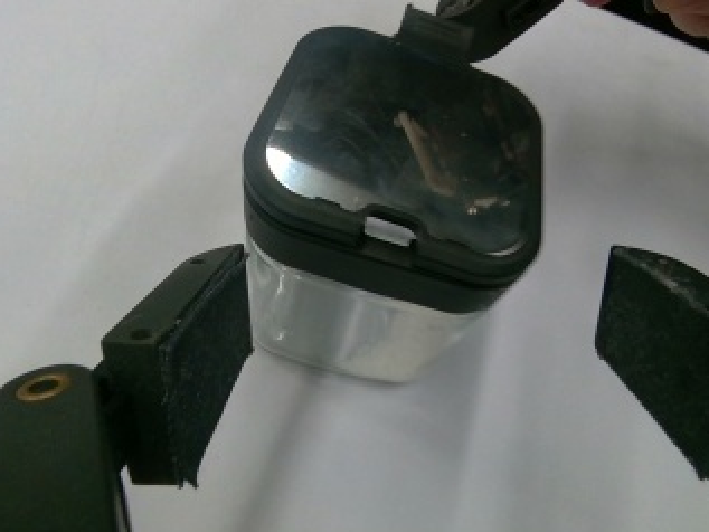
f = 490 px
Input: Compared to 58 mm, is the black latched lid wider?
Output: yes
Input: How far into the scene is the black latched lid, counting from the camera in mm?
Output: around 124 mm
